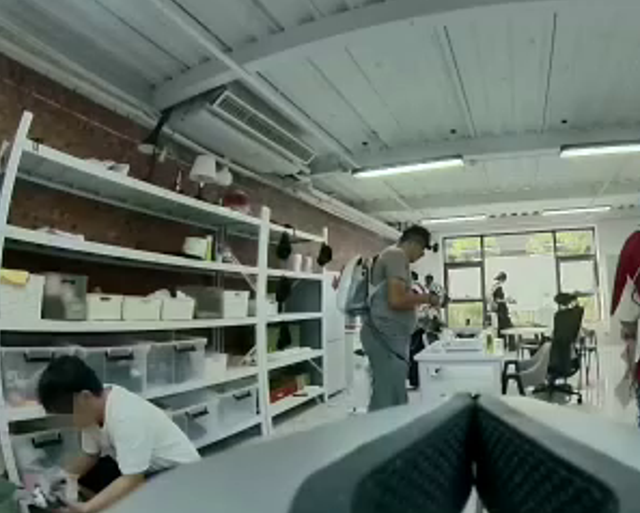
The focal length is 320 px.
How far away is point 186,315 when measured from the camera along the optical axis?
2453 millimetres

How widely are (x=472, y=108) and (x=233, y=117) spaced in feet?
6.901

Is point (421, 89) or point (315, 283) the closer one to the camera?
point (421, 89)

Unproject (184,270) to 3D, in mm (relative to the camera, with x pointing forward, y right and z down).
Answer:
(3124, -1233, 130)

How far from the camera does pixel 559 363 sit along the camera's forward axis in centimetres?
238.2

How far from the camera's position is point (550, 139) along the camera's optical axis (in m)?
2.561

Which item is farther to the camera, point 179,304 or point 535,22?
point 179,304

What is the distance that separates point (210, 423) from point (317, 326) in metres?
1.732

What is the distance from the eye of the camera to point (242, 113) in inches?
108.40

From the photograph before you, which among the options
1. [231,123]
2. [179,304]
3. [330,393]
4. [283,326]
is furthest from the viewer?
[330,393]

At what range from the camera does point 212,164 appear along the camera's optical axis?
8.787 feet

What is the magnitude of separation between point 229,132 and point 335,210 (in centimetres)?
231.9

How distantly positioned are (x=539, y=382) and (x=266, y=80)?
316.8 cm

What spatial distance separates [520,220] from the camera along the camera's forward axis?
407.1 cm

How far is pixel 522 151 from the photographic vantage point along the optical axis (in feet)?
9.004

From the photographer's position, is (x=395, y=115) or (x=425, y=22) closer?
(x=425, y=22)

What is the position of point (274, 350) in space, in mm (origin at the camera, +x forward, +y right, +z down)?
(3286, -460, 897)

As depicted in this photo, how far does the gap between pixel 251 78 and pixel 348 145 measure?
166.3 centimetres

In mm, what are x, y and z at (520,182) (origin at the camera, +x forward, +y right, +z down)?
(3956, 2816, -1101)

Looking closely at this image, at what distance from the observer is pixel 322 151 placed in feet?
13.022

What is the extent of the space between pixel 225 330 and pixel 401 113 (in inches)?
108.21

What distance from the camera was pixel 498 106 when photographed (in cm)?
243.1

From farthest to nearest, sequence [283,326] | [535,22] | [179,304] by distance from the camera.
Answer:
[283,326] → [179,304] → [535,22]
